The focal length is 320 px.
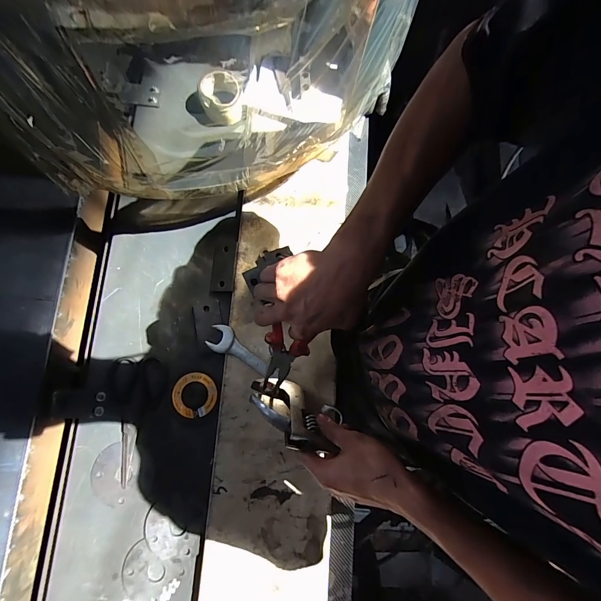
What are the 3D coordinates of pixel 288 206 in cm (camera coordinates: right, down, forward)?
(-2.6, -19.0, 65.1)

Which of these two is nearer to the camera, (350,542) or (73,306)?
(350,542)

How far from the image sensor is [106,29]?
0.27 meters

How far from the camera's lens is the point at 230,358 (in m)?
0.59

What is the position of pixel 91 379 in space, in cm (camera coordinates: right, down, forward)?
(-38.3, 14.4, 57.5)

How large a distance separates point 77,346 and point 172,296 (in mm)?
240

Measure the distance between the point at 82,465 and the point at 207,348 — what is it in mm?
291

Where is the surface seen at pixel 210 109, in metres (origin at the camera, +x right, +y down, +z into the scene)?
(-0.185, -0.389, 0.658)

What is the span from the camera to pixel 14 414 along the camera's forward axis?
53.5 centimetres

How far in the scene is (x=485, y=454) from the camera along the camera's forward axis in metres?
0.26

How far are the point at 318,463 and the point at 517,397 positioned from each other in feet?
0.73

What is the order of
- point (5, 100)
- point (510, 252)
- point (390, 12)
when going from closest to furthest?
point (510, 252) → point (5, 100) → point (390, 12)

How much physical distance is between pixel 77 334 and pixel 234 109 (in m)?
0.57

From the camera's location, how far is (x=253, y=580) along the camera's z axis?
20.50 inches

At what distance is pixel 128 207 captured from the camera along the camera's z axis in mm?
643

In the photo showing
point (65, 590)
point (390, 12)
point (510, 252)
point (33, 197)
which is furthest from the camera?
point (33, 197)

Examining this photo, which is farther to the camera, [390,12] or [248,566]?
[248,566]

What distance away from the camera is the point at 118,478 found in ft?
1.80

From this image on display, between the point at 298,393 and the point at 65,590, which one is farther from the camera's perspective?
the point at 65,590

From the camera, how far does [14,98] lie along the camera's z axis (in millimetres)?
332

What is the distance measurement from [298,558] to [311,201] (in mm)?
646

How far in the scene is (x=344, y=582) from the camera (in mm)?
564

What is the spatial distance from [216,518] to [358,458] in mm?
346
